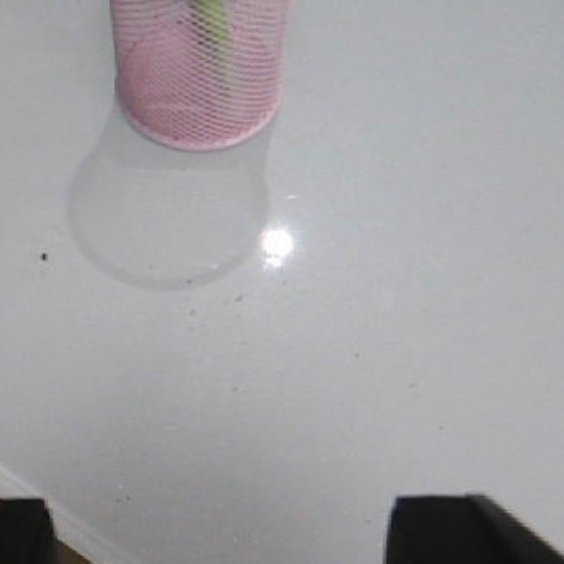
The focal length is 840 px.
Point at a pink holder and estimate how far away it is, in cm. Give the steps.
Location: (197, 38)
Opposite edges: (115, 47), (281, 47)
Apparent span = 281 - 115 = 166 px
Real span: about 7.1 cm
Distance from the camera = focal length * real span / apparent span = 840 * 7.1 / 166 = 35.9 cm
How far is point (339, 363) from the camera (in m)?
0.350
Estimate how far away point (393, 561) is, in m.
0.106
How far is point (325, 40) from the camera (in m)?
0.431
